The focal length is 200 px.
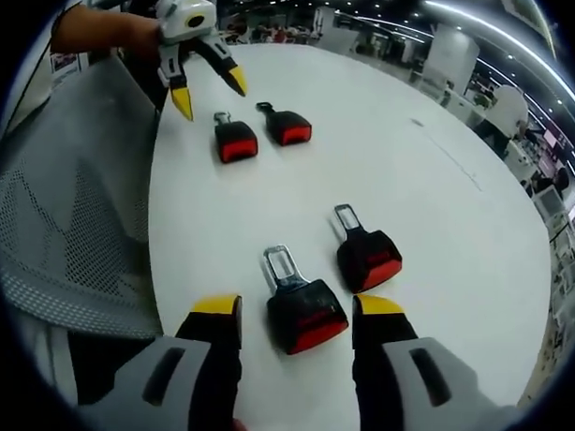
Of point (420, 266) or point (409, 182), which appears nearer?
point (420, 266)

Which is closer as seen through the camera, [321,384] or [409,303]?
[321,384]

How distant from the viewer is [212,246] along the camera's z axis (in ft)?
0.591

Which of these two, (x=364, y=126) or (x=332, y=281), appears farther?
(x=364, y=126)

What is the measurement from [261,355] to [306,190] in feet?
0.607

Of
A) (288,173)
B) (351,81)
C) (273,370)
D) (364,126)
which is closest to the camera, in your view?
(273,370)

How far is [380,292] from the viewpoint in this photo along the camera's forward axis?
0.168 m

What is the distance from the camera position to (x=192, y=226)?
0.627 feet

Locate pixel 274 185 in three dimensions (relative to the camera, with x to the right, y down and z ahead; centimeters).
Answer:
(-1.5, -3.7, 24.0)

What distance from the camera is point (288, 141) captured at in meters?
0.280

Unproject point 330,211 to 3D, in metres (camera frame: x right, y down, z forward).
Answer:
(0.049, -0.005, 0.224)

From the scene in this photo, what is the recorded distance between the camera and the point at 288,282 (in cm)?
16.0

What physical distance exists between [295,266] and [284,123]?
0.675ft

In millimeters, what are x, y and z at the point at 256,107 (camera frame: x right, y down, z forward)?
(-66, -226, 370)

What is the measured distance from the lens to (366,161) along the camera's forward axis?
0.983 feet

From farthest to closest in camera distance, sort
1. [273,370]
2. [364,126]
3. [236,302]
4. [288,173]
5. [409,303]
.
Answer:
[364,126] > [288,173] > [409,303] > [273,370] > [236,302]

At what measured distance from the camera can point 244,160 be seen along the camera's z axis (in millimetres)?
265

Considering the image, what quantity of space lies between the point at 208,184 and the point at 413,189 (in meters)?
0.305

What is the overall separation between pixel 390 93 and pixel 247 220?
741mm

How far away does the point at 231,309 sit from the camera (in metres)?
0.089

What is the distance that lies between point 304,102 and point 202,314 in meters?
0.445

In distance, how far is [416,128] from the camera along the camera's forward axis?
43.5cm

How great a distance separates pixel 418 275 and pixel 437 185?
0.734ft
